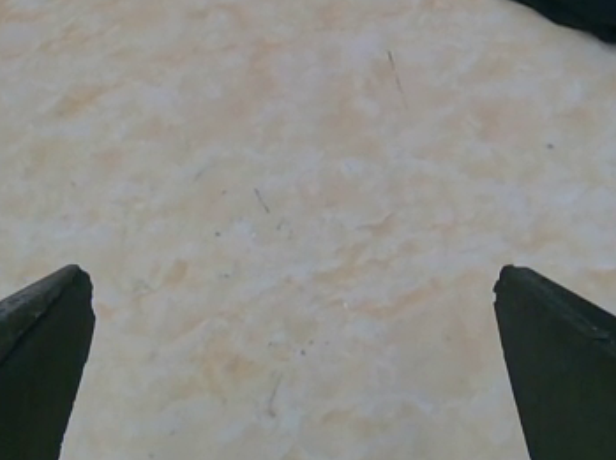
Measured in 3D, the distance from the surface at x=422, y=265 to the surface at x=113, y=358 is 203 mm.
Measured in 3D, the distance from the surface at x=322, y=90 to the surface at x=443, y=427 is 273 mm.
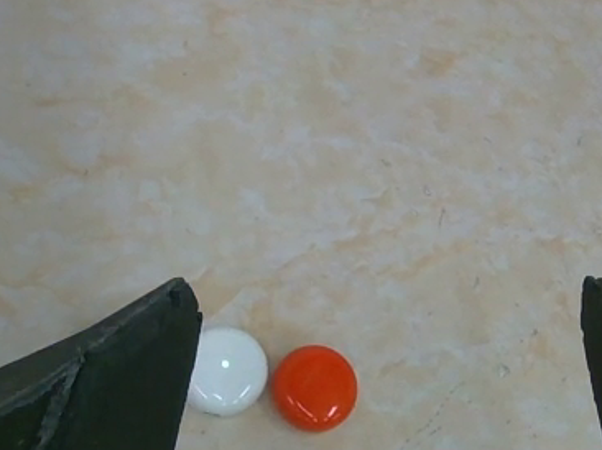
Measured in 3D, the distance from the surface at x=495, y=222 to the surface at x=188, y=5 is 300 mm.
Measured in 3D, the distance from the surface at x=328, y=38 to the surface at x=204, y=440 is 345 mm.
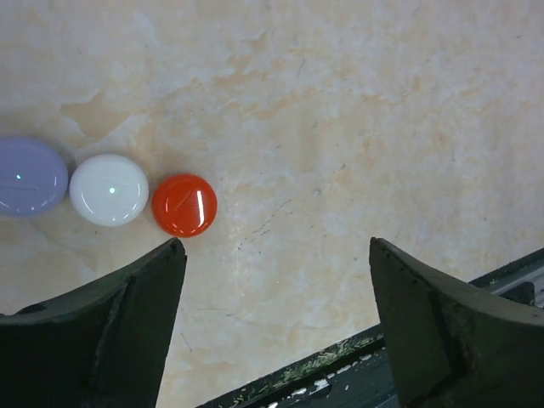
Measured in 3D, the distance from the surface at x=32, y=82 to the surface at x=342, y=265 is 304 mm.
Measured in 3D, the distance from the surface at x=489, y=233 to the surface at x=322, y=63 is 373 mm.
